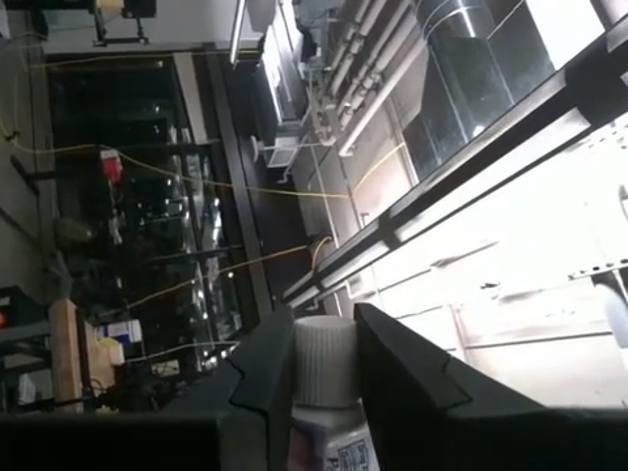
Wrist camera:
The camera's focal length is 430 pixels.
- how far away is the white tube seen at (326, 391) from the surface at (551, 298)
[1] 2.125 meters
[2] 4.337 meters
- 1
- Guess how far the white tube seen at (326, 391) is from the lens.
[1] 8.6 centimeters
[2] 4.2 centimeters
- 1
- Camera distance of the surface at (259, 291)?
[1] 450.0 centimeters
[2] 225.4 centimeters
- 1
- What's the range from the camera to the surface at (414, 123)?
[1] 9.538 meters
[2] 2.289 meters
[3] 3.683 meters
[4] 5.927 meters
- 2
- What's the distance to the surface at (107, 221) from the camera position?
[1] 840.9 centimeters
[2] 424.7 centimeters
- 2
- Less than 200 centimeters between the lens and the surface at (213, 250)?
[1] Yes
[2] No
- 2
